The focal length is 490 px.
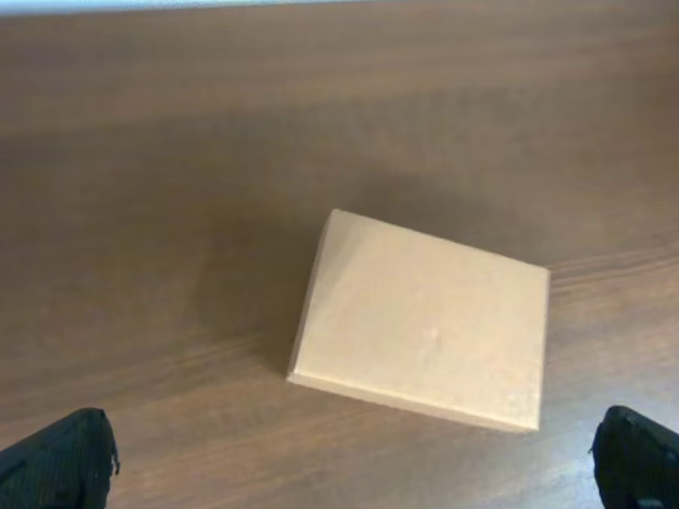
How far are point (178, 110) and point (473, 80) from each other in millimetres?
343

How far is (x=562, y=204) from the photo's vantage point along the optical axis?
556mm

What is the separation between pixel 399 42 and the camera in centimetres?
58.7

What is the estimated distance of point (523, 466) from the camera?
457 millimetres

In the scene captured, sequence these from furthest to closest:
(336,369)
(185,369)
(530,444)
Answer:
(530,444) > (185,369) > (336,369)

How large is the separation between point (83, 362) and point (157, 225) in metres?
0.136

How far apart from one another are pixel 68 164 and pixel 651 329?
0.629 metres

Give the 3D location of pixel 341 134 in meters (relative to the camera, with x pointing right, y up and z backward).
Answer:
(0.002, 0.130, -0.534)

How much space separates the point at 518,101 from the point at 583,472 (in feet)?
1.382

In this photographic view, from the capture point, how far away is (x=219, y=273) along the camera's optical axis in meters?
0.464

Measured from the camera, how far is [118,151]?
1.591 feet

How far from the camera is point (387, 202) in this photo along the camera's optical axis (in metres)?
0.518

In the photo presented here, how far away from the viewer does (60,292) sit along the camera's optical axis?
436 millimetres

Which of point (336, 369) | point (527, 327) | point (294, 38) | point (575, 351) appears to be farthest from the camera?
point (294, 38)

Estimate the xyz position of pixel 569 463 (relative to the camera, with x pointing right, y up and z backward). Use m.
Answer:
(0.226, -0.205, -0.465)

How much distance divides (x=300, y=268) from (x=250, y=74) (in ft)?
0.740

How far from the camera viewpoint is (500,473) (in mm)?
451

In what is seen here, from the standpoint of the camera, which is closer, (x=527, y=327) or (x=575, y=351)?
(x=527, y=327)

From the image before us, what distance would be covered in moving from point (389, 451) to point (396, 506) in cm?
4.7

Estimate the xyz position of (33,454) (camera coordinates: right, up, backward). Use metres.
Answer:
(-0.046, -0.030, -0.075)

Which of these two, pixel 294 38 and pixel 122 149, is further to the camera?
pixel 294 38

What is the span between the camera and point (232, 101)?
1.717 ft
